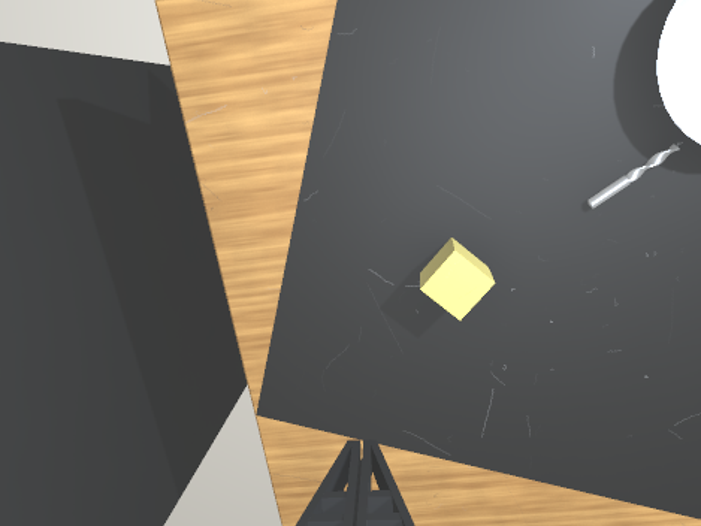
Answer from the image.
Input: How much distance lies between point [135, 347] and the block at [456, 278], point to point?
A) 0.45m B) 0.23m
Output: A) 0.45m
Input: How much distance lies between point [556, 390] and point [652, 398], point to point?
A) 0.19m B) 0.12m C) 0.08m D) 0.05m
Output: C) 0.08m
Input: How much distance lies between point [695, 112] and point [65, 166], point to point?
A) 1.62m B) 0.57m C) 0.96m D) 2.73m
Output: B) 0.57m
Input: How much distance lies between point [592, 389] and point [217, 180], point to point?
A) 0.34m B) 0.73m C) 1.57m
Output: A) 0.34m
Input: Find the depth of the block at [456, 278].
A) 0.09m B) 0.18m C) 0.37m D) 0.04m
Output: C) 0.37m
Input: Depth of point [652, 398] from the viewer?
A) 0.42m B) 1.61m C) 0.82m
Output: A) 0.42m
